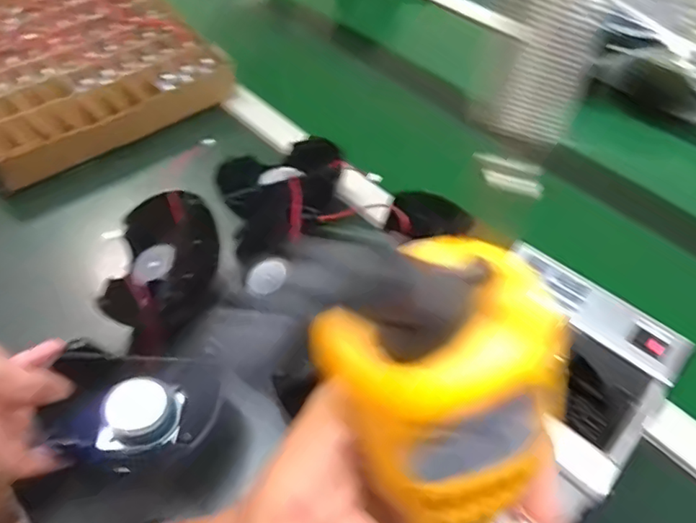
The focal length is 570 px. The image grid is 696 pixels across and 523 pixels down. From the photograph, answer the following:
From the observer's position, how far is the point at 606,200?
3.373 feet

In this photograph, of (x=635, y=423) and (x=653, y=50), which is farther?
(x=653, y=50)

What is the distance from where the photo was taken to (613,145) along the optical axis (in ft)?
3.237

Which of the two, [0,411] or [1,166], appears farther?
[1,166]

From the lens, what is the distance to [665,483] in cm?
45.7

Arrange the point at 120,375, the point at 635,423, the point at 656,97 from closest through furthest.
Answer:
the point at 635,423, the point at 120,375, the point at 656,97

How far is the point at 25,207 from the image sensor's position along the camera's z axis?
0.664 meters

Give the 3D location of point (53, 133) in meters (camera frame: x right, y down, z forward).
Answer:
(-0.343, -0.151, 0.645)

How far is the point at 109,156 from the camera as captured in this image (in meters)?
0.704

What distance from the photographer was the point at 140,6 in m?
0.849

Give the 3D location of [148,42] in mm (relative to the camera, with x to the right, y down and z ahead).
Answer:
(-281, -310, 771)

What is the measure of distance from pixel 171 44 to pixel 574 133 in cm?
71.0

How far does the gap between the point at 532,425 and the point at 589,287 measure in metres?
0.288

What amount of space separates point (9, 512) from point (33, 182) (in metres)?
0.408

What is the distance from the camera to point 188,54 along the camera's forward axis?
0.755m

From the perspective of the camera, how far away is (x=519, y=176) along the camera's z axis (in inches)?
43.25

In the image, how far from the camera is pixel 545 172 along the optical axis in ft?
3.502

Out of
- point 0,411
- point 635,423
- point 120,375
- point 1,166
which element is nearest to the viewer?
point 635,423

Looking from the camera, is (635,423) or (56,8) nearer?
(635,423)

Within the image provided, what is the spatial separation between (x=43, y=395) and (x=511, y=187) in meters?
0.915

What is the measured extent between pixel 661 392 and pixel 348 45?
1093mm

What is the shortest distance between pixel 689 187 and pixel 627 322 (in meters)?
0.713

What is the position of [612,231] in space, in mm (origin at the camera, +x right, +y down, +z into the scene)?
(481, -58, 1033)
